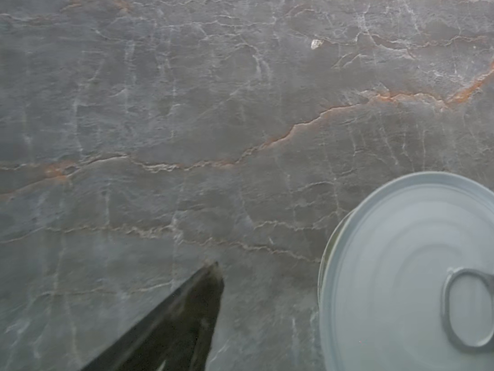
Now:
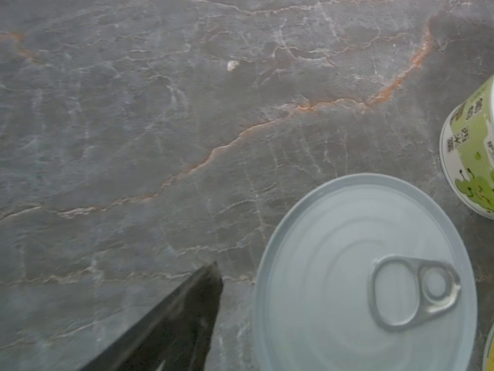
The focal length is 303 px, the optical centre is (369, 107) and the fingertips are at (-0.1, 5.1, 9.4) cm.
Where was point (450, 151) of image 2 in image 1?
out of view
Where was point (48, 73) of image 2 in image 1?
[141, 26]
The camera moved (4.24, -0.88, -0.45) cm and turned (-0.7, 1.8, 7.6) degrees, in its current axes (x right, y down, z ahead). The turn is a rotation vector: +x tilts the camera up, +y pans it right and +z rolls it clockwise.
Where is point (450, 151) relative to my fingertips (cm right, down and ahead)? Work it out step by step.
In image 1: out of view, so can't triangulate
Depth by eye ≈ 17.5 cm
Right of the camera ≈ 4.6 cm
Down from the camera ≈ 2.4 cm
Offset = (right, down, depth) − fingertips = (4.6, 2.4, 17.5) − (-0.1, 5.1, 9.4) = (4.7, -2.7, 8.1) cm
Between the fingers? no
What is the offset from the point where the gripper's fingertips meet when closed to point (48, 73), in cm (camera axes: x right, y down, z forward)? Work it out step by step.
In image 1: (141, 26)
Lens distortion: small
Without the rotation = (141, 26) rotated by (0.7, -1.8, -7.6) degrees = (116, 52)
Disparity in x = 116 − 48 = 68 px
Pixels from centre = 116 − 369 = -253 px
Depth = (focal length × move right − pixels from centre × move ahead) / disparity = (303 × 4.24 − (-253) × (-0.45)) / 68 = (1284.72 − 113.85) / 68 = 1170.87 / 68 = 17.2 cm
Right of the camera ≈ -18.4 cm
Down from the camera ≈ -1.8 cm
Offset = (right, down, depth) − fingertips = (-18.4, -1.8, 17.2) − (-0.1, 5.1, 9.4) = (-18.3, -6.9, 7.8) cm
Between the fingers? no
